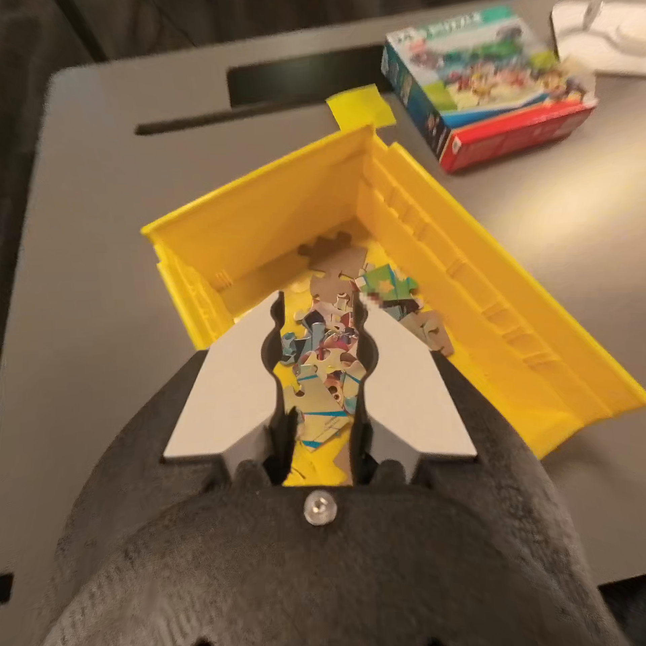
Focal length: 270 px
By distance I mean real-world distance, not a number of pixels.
Query: How far off is the spot at pixel (64, 4) from the spot at pixel (481, 465)?
Result: Around 82.7 cm.
Query: What's the extra depth of the spot at pixel (64, 4) beyond the spot at pixel (645, 214)?
Result: Around 13.9 cm.
Query: Which of the spot at pixel (411, 152) or the spot at pixel (481, 465) is the shorter distance from the camera?
Result: The spot at pixel (481, 465).
Query: What is the depth value of the spot at pixel (110, 275)?
Result: Around 30.9 cm.
Query: If you stretched a string from the spot at pixel (63, 215) straight to the spot at pixel (645, 214), how long would it be?
Result: Around 69.6 cm.
